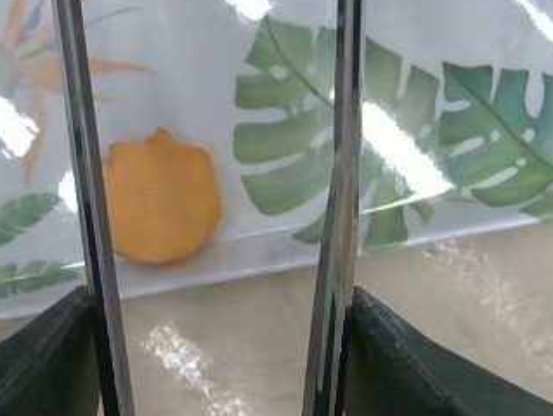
### Guess how far the spot at (550, 326) is from the lens. Give it in millimeters. A rough figure will do. Tell me briefly.
I'd say 230 mm.

### what is distance of the spot at (354, 415) to the camera
Give it in millimeters. A rough figure will do. Tell me briefly.
131 mm, roughly.

### How far does the spot at (195, 217) lie from the point of view of this shot in millimeters? A rough figure will do. Tell me briefly.
Looks like 213 mm.

### What distance separates the spot at (193, 300) from the camera in millimeters? A rough figure will do. Tell me briefly.
233 mm from the camera.

